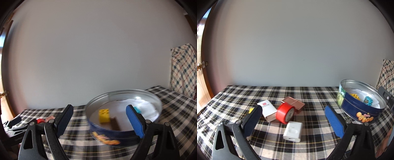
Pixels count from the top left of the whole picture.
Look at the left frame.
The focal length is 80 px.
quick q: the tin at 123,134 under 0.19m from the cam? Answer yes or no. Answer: Yes.
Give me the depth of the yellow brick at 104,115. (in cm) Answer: 22.0cm from the camera.
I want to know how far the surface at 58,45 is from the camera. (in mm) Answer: It's 354mm away.
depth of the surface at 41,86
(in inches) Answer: Maybe 15.5in.
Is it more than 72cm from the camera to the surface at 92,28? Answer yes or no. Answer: No.
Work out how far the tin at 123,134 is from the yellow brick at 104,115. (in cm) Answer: Looks like 10.7cm.
